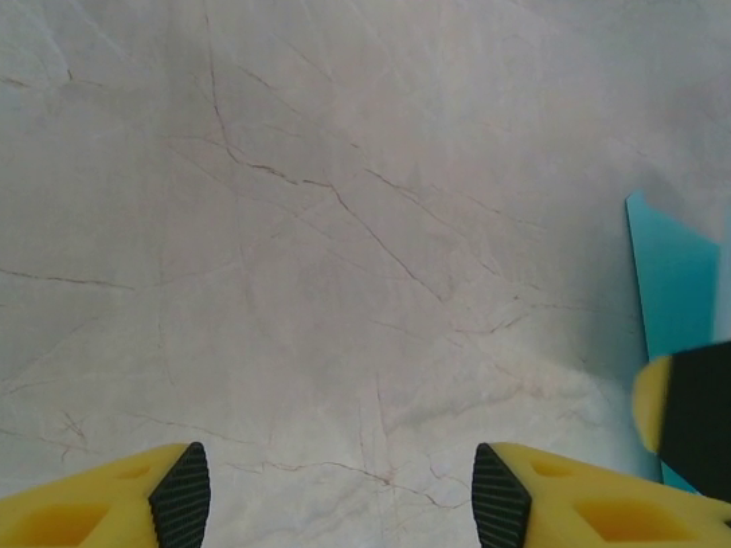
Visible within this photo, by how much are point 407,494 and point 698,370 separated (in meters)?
0.106

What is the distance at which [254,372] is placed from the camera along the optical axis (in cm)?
16.1

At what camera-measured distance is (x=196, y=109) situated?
0.155 metres

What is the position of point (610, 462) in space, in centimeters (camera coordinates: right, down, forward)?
(11.1, 8.6, 24.4)

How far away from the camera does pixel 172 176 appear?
150 mm

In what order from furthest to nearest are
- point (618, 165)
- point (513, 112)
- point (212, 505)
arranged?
point (618, 165) > point (513, 112) > point (212, 505)

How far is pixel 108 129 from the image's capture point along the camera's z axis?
0.465 ft

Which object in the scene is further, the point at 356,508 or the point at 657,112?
the point at 657,112

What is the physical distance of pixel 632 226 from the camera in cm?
25.8

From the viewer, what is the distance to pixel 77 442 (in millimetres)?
135

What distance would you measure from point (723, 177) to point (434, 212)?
20.3 cm

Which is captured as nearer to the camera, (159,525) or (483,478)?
(159,525)

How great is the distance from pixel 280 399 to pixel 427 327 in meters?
0.061

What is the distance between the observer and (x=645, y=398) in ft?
0.652

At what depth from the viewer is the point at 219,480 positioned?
0.508 feet

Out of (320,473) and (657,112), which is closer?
(320,473)

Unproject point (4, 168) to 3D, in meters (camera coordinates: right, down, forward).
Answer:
(-0.092, -0.027, 0.129)

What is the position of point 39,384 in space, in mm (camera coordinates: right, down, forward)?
(-84, 29, 131)

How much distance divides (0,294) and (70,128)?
4.7 centimetres

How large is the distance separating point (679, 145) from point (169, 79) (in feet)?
0.840

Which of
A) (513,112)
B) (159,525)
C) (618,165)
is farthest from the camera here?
(618,165)

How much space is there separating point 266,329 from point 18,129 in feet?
0.286

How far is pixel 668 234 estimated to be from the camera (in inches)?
10.74
